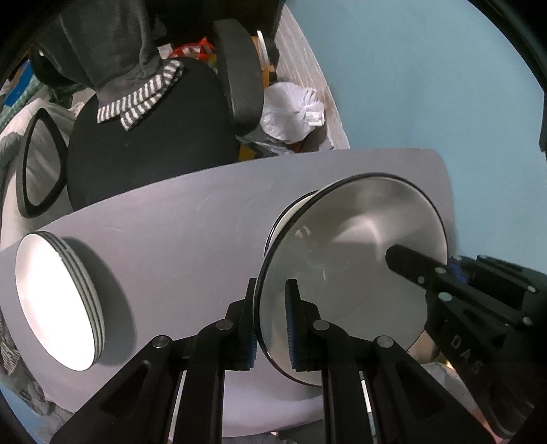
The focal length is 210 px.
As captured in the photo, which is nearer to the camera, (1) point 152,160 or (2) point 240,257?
(2) point 240,257

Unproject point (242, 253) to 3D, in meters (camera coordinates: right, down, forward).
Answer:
(-0.027, 0.021, 0.189)

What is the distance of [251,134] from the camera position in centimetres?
57.1

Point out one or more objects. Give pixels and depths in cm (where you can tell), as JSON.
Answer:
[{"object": "grey table", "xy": [191, 232], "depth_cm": 18.1}, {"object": "white bag", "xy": [291, 113], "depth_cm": 49.8}, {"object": "black office chair", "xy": [144, 137], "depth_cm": 35.6}, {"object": "blue wall", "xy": [427, 85]}]

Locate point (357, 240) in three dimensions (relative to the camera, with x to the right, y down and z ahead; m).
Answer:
(0.056, 0.007, 0.127)

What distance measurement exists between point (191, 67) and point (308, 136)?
1.350ft

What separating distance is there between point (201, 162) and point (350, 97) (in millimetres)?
368

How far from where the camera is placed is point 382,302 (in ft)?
0.401

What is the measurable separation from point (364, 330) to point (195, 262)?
15.2 centimetres

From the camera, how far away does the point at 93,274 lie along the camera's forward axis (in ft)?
0.542

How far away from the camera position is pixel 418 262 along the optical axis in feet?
0.315

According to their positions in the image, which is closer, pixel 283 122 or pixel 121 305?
pixel 121 305

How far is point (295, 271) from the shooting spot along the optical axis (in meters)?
0.124

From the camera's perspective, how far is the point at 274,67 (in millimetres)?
731

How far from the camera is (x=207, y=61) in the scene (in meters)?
0.496

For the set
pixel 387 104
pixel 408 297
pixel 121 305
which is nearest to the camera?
pixel 408 297

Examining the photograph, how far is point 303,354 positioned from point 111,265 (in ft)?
0.678

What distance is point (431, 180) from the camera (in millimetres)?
217
